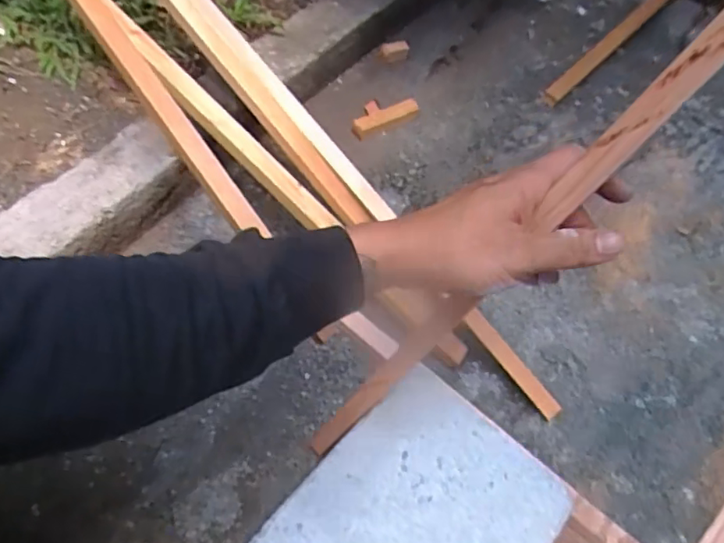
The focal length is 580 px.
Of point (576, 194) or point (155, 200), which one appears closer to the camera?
point (576, 194)

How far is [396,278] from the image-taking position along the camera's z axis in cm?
35.1

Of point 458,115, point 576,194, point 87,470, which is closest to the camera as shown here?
point 576,194

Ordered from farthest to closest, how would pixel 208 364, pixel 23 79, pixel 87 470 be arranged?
pixel 23 79, pixel 87 470, pixel 208 364

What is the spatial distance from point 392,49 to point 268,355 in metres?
0.795

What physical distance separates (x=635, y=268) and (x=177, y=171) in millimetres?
617

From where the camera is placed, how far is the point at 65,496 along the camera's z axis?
55.1cm

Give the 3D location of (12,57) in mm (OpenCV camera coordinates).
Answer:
(-485, -298, 772)

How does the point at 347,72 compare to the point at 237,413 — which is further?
the point at 347,72

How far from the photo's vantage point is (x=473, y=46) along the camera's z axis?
1.063 m

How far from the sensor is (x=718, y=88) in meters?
1.039

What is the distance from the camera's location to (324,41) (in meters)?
0.860

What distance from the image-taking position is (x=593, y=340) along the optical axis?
28.81 inches

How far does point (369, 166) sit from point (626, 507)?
541 millimetres

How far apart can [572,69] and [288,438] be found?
0.780 metres

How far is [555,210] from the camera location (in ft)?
1.224

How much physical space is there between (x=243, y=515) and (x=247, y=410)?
0.355ft

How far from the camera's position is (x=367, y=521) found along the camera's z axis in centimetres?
49.1

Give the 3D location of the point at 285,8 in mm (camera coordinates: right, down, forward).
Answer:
(-124, -427, 928)

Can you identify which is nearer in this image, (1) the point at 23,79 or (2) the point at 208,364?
(2) the point at 208,364

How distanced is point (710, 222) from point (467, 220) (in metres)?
0.681

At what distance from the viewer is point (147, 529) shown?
0.546 metres

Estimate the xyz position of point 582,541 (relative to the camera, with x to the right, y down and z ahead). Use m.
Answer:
(0.223, 0.274, 0.599)
